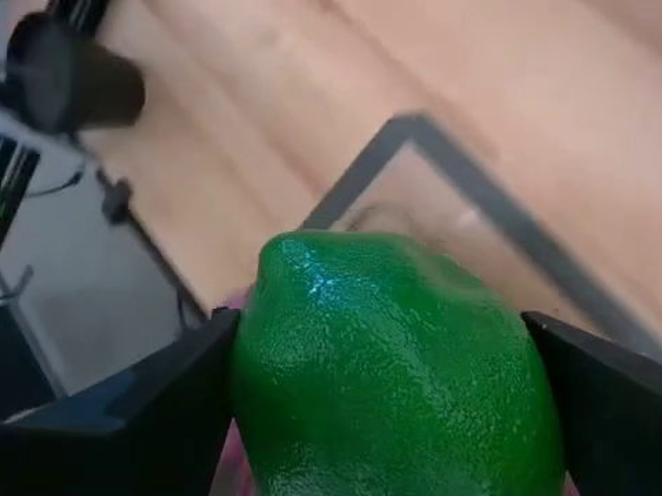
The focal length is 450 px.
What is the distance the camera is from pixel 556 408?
8.8 centimetres

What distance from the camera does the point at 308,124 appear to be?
0.422 metres

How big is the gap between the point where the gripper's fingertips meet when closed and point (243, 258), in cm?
38.3

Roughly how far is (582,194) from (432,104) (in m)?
0.135

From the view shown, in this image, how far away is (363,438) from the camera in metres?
0.078

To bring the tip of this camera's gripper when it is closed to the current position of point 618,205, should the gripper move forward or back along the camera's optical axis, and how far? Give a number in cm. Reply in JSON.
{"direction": "forward", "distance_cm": 19.6}

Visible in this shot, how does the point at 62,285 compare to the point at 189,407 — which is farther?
the point at 62,285

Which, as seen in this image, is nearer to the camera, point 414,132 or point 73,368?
point 414,132

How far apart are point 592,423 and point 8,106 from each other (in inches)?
26.15

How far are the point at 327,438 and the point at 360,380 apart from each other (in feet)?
0.041

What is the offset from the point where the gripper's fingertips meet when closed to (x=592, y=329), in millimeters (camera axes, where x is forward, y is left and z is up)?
(211, -178, -41)

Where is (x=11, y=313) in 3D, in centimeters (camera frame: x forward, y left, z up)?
(219.0, 153.9, -31.7)

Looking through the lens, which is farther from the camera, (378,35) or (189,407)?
(378,35)

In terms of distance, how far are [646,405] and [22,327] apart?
2618mm

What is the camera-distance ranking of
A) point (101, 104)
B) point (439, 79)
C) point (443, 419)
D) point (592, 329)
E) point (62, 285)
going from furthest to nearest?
point (62, 285) → point (101, 104) → point (439, 79) → point (592, 329) → point (443, 419)

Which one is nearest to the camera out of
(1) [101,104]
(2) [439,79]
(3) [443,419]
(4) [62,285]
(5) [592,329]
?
(3) [443,419]

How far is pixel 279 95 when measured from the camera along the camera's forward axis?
0.436 meters

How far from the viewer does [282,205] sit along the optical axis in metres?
0.446

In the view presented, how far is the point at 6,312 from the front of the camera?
7.127 feet

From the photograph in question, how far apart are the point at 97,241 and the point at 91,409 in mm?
2072

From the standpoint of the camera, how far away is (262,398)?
0.088 metres

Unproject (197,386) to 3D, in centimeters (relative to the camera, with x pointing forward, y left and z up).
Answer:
(7.9, 2.3, -2.4)

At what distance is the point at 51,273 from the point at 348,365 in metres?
2.394

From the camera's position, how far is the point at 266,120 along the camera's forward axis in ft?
1.460

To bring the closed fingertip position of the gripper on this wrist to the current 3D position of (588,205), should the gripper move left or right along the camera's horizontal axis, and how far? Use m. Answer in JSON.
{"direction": "right", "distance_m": 0.171}

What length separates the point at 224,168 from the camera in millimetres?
478

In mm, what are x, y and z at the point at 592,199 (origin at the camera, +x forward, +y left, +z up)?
(312, -188, 35)
